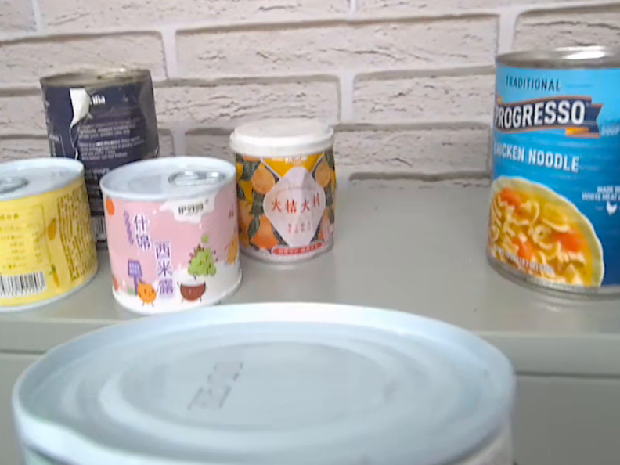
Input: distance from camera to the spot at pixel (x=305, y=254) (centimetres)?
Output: 33.5 centimetres
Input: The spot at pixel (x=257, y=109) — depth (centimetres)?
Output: 51.6 centimetres
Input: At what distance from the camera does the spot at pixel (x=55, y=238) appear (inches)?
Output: 11.3 inches
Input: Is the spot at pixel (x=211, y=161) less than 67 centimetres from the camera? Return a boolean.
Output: true
